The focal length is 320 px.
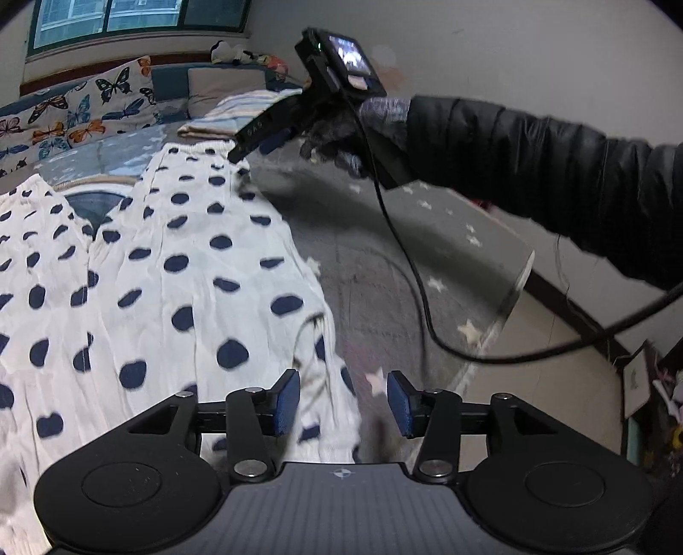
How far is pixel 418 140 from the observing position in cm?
26.0

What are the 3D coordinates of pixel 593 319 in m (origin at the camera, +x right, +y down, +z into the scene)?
(1.472, 0.114, 1.456)

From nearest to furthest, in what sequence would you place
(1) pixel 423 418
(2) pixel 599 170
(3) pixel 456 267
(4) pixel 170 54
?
(1) pixel 423 418 → (2) pixel 599 170 → (3) pixel 456 267 → (4) pixel 170 54

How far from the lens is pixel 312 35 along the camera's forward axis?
214mm

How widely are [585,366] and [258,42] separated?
3570 millimetres

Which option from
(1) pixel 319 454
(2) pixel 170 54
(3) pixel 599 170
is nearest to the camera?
(1) pixel 319 454

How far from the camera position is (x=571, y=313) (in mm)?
1545

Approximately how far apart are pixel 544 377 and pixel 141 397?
5.179ft

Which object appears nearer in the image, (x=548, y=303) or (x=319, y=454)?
(x=319, y=454)

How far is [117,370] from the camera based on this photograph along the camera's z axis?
148mm

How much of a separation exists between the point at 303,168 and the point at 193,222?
0.224m

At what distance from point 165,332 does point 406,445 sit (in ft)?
0.539

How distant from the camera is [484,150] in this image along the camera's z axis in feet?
0.784

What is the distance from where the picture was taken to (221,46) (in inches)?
63.52

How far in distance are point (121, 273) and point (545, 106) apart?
1.885 meters

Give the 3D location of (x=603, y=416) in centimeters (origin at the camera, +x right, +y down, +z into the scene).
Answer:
(135.0, 60.2, 116.8)

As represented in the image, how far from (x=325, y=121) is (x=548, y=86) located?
1.680 m

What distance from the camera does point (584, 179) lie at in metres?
0.197

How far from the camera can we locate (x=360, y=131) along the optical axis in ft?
0.868

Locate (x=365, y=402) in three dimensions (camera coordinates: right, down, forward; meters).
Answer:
(0.013, 0.064, 0.193)

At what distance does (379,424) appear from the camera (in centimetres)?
18.4

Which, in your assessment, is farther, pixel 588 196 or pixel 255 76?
pixel 255 76

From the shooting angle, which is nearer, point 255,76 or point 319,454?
point 319,454
